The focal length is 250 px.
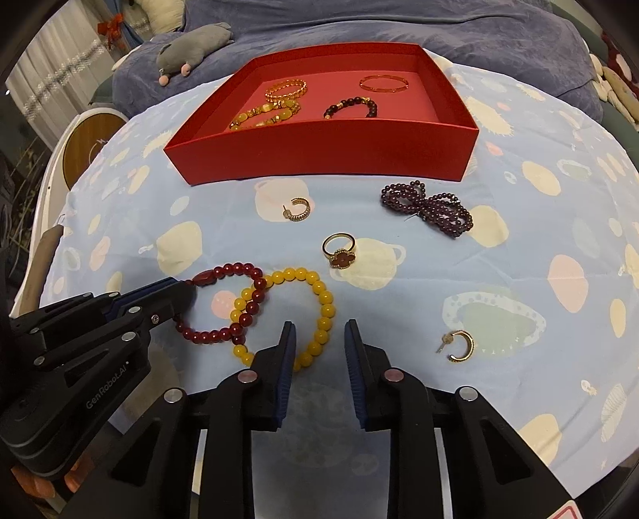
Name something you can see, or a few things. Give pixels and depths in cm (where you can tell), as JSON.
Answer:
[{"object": "purple bead bow", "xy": [427, 209], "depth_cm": 14.6}, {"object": "yellow beads", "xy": [287, 315]}, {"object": "ring", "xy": [339, 249]}, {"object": "earring", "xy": [298, 209], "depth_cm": 16.9}]

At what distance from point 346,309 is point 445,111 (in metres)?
0.193

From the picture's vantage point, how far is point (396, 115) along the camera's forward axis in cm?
20.3

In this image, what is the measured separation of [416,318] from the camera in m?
0.125

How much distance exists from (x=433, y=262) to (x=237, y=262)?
0.122 metres

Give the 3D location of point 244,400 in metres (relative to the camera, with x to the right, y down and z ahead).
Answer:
(-0.024, 0.042, 0.068)

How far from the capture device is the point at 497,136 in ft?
0.570

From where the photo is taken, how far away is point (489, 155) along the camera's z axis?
0.163 metres

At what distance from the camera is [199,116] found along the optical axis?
0.195 metres

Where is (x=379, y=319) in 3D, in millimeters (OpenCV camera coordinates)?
(31, 27, 128)

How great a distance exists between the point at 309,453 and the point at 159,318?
4.26 inches

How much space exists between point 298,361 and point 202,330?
6.7 centimetres

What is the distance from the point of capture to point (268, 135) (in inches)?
5.82

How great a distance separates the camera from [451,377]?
0.107m

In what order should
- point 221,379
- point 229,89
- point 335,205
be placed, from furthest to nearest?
point 229,89 > point 335,205 > point 221,379

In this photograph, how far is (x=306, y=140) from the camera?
0.488 feet

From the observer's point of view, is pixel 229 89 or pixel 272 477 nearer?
pixel 272 477

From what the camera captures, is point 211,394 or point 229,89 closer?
point 211,394
